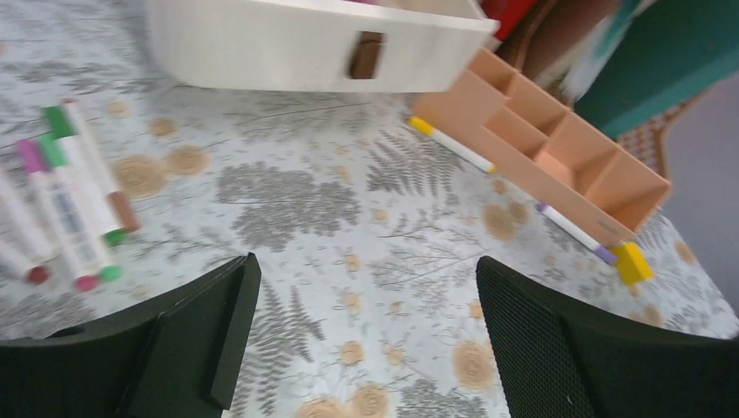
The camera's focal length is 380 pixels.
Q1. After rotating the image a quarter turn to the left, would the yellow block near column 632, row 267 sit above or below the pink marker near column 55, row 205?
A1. Above

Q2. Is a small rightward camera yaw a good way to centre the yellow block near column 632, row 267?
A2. Yes

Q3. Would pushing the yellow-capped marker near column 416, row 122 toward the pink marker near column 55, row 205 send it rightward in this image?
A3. No

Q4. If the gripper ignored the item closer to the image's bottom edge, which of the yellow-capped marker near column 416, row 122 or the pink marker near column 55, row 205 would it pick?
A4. The yellow-capped marker

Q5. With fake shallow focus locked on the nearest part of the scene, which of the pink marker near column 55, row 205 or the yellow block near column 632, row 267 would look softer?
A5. The yellow block

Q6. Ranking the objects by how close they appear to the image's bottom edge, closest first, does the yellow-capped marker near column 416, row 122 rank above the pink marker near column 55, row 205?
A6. No

